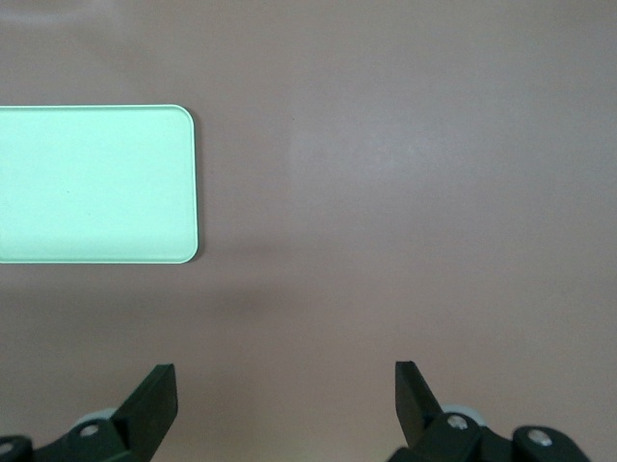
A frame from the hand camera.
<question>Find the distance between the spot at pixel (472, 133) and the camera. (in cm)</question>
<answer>61.3cm.</answer>
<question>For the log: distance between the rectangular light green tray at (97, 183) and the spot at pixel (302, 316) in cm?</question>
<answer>41.9cm.</answer>
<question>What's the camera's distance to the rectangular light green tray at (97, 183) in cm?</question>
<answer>63.3cm.</answer>
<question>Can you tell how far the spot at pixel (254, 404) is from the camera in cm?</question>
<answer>67.5cm.</answer>
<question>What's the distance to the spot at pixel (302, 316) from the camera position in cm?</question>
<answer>65.5cm.</answer>
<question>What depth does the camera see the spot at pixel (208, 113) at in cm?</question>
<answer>62.0cm.</answer>
